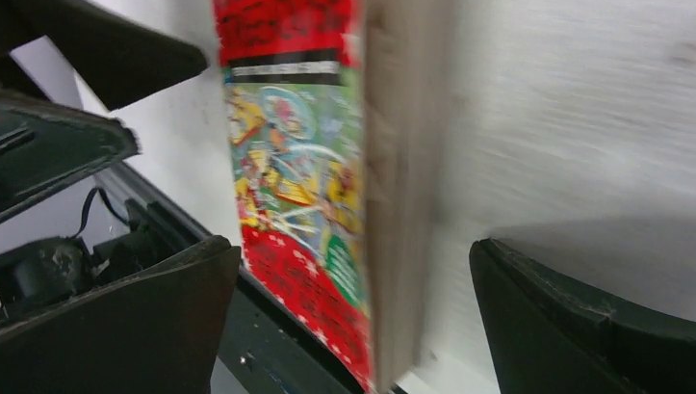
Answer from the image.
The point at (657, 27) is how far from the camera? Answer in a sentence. In camera coordinates, the point at (657, 27) has a depth of 9cm.
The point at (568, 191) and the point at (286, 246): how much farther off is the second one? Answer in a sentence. The camera's distance to the point at (286, 246) is greater than its distance to the point at (568, 191) by 9cm.
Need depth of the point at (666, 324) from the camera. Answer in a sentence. The camera's distance to the point at (666, 324) comes out to 7cm.
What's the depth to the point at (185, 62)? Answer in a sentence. Looking through the camera, the point at (185, 62) is about 24cm away.
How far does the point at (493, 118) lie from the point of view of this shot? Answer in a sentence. The scene depth at the point at (493, 118) is 13cm.
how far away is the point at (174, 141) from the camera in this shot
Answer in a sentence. The distance from the camera to the point at (174, 141) is 37cm.
